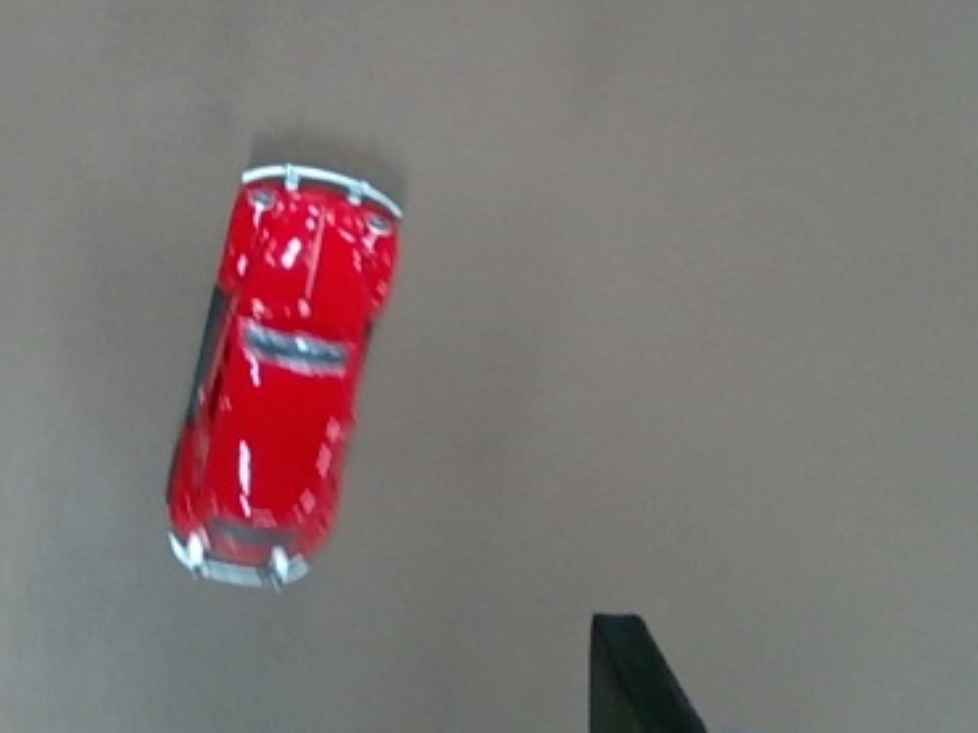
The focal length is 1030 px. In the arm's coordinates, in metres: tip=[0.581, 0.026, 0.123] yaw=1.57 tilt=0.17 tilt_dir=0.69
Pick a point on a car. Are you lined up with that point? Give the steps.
Car: at (307, 270)
Where the gripper would land: (276, 413)
Error right in the image: about 0.009 m
Error up in the image: about 0.037 m
Image right, in the arm's axes = (cos(yaw), sin(yaw)) = (cos(1.57), sin(1.57)) = (0.001, 1.000)
Image up, in the arm's axes = (-sin(yaw), cos(yaw)) = (-1.000, 0.001)
Move = error right * image right + error up * image up = 0.009 * (0.001, 1.000) + 0.037 * (-1.000, 0.001) = (-0.037, 0.009) m
Target = tip + move = (0.581, 0.026) + (-0.037, 0.009) = (0.544, 0.035) m
Distance to move = sqrt((-0.037)^2 + 0.009^2) = 0.038 m
Lined up (within 0.02 m)? 0.038 >= 0.02, so no
